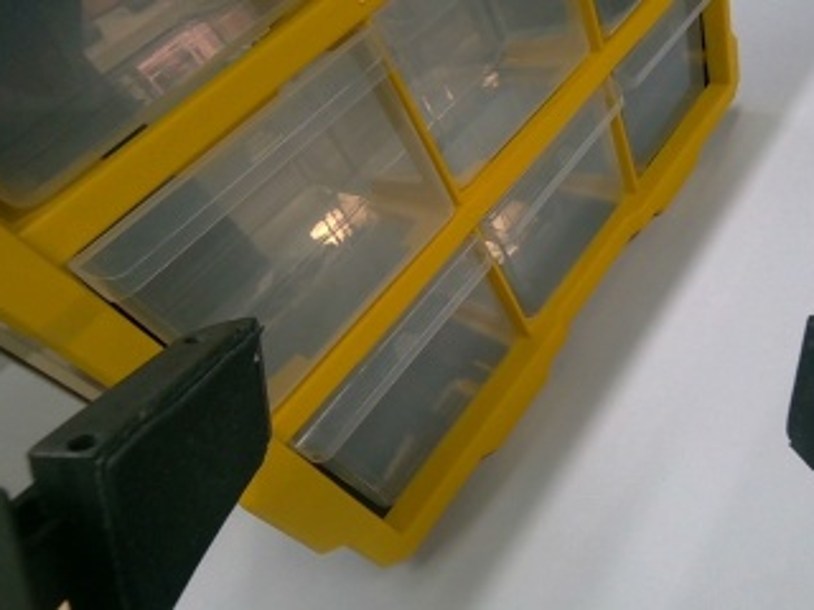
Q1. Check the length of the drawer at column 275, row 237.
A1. I'd put the drawer at column 275, row 237 at 115 millimetres.

